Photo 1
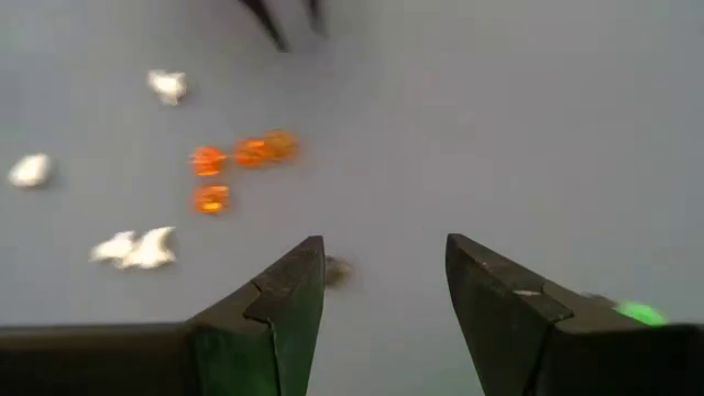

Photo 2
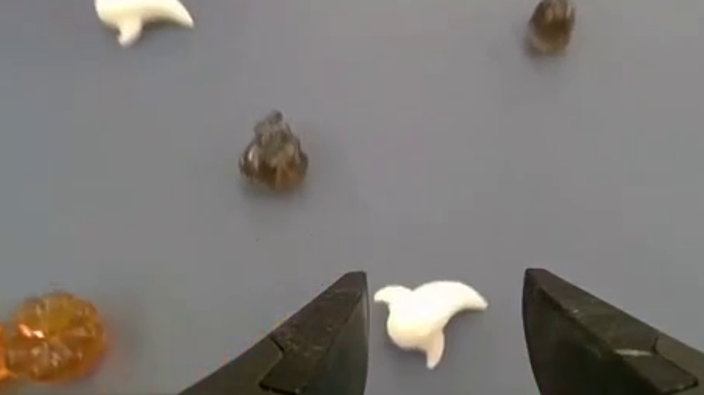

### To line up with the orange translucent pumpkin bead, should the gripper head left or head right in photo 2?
left

